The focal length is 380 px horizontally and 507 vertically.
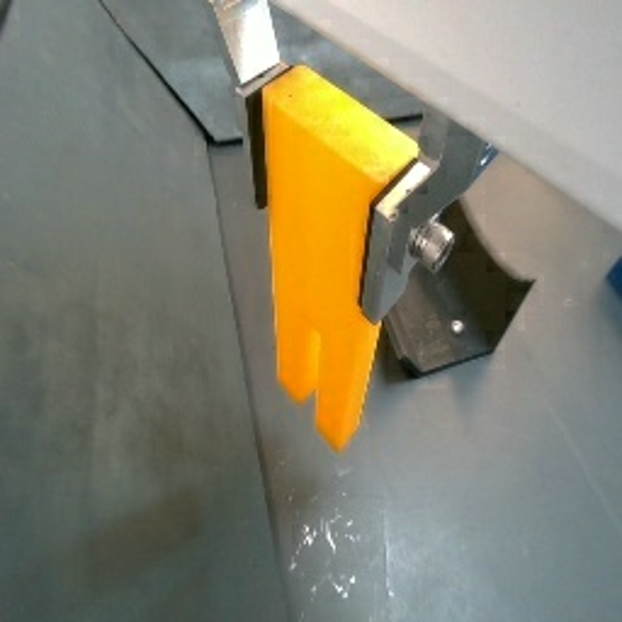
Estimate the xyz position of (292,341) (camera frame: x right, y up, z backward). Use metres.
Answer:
(-0.006, -0.012, -0.206)

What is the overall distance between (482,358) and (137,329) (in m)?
0.289

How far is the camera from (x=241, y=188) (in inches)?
17.33

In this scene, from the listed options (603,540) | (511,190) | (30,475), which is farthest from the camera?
(511,190)

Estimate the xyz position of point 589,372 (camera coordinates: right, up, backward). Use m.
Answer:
(0.258, -0.042, -0.339)

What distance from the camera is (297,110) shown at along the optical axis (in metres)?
0.127

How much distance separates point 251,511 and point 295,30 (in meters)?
0.437

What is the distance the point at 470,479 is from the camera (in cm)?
29.0

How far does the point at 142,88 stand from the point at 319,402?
352 mm

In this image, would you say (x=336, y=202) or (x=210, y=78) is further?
(x=210, y=78)

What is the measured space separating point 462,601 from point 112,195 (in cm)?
33.7

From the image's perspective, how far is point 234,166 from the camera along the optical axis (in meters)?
0.458

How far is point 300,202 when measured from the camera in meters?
0.143

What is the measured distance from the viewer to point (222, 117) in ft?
1.548

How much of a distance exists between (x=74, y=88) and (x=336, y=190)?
31.0cm

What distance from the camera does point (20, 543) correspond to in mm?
156

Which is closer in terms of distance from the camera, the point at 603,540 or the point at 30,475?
the point at 30,475

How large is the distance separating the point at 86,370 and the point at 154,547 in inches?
3.25

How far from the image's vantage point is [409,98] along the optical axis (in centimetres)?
51.6

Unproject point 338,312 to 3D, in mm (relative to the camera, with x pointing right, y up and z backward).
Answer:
(15, 0, -159)

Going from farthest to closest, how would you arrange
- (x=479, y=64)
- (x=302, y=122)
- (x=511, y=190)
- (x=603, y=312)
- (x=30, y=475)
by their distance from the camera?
(x=511, y=190) → (x=603, y=312) → (x=30, y=475) → (x=302, y=122) → (x=479, y=64)

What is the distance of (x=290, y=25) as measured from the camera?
48.2 cm

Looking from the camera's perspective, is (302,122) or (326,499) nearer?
(302,122)
